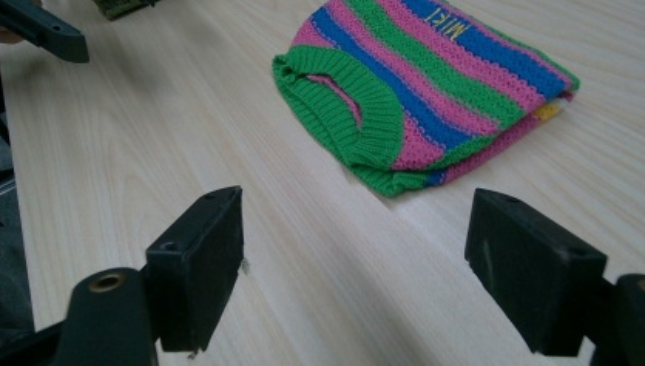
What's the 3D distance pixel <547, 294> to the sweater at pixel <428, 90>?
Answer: approx. 15.5cm
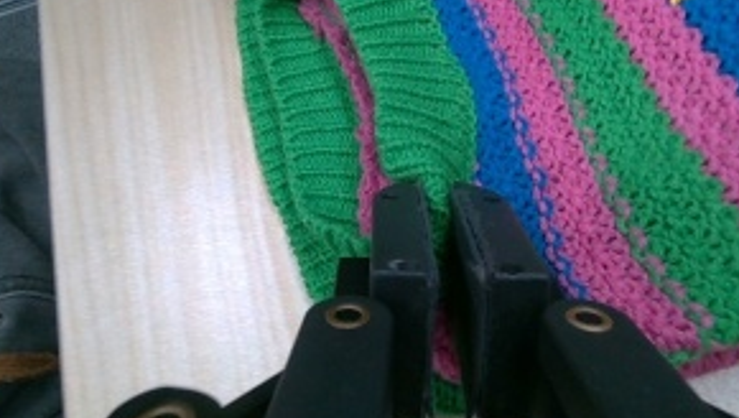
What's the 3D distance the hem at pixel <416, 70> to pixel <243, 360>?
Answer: approx. 7.3cm
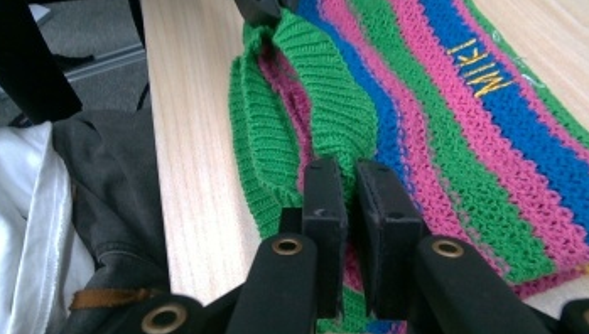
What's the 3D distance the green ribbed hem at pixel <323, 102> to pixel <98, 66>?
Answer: approx. 129.9cm
